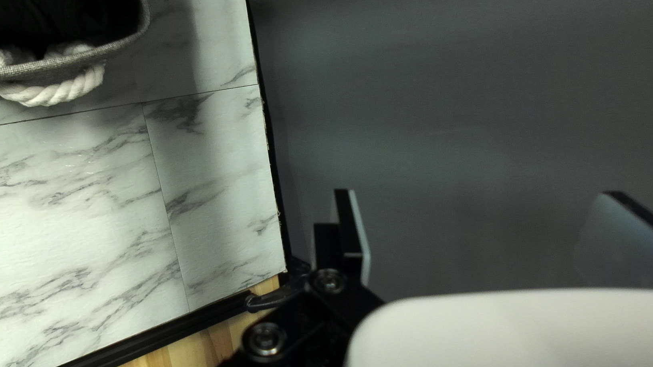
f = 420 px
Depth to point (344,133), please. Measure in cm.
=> 49.8
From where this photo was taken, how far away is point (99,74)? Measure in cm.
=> 36.6
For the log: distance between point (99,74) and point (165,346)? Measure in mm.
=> 345
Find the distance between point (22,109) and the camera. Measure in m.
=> 0.405
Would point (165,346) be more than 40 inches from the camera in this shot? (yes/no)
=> No
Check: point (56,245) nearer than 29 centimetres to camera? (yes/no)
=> No
